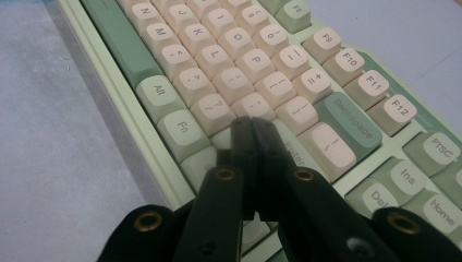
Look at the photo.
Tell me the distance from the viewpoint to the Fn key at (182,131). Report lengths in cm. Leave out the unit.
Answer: 10.9
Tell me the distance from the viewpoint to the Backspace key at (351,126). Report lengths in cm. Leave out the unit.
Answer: 11.9
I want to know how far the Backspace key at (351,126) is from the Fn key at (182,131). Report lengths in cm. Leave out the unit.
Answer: 8.4
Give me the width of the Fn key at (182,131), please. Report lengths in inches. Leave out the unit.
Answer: 0.6
